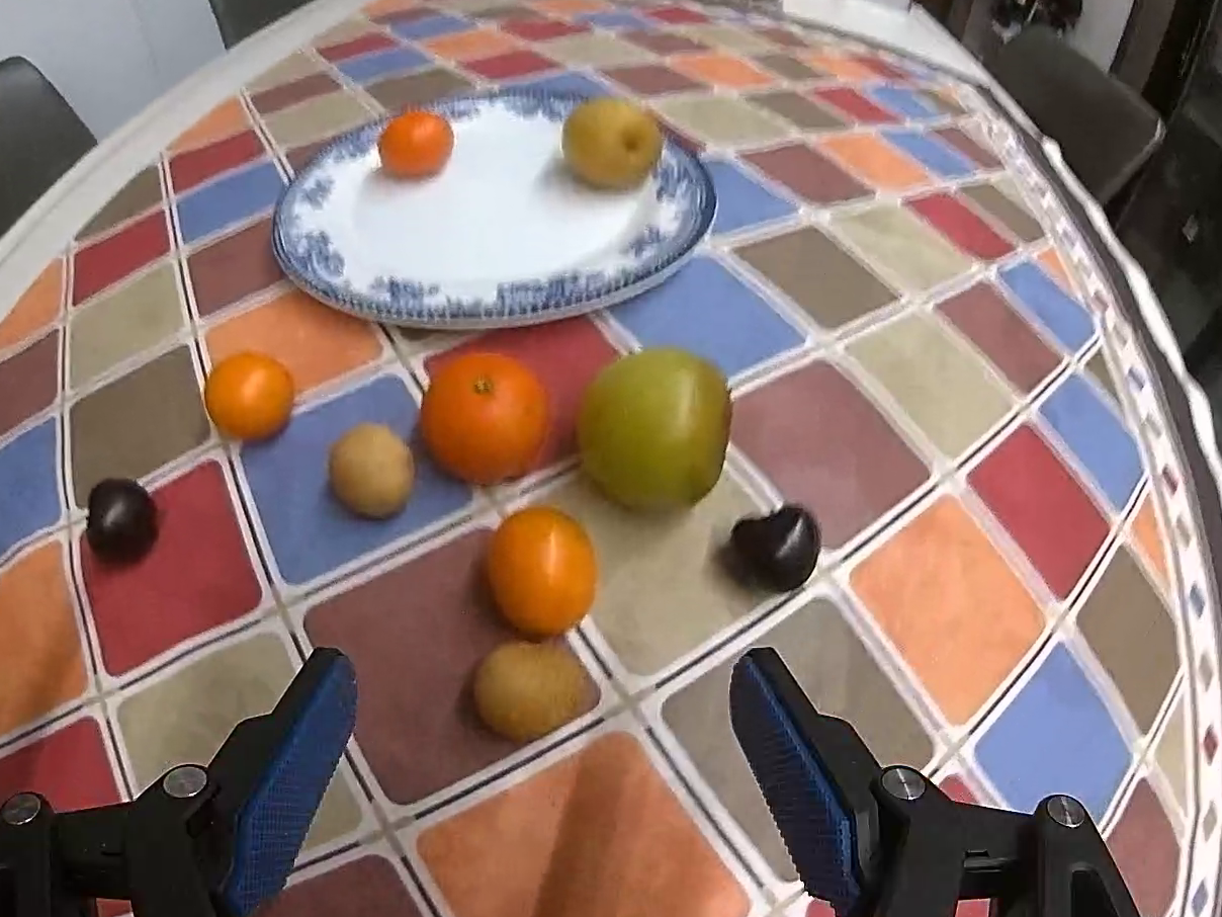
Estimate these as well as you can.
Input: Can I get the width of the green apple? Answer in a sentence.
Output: Side to side, the width of the green apple is about 4.4 cm.
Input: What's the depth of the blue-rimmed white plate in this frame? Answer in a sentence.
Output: The z-distance from the camera to the blue-rimmed white plate is 24.5 cm.
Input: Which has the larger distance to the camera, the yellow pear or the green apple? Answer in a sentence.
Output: Between the green apple and the yellow pear, the one that lies farther from the camera is the yellow pear.
